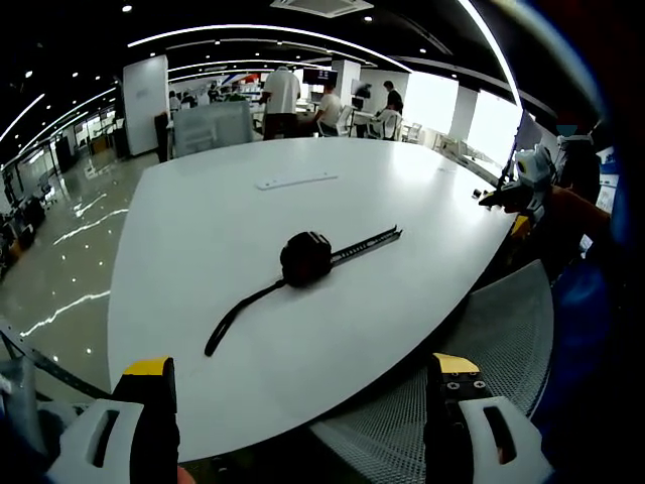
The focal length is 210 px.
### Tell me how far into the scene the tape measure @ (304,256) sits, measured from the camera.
about 33.7 centimetres

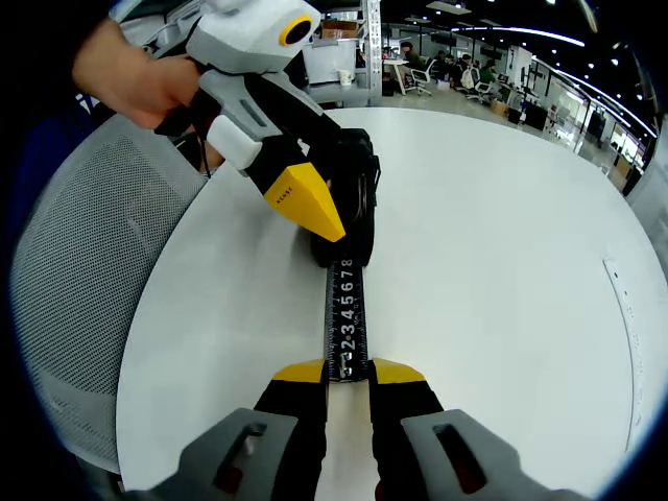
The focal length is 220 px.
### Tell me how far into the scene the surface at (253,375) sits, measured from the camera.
about 12.4 centimetres

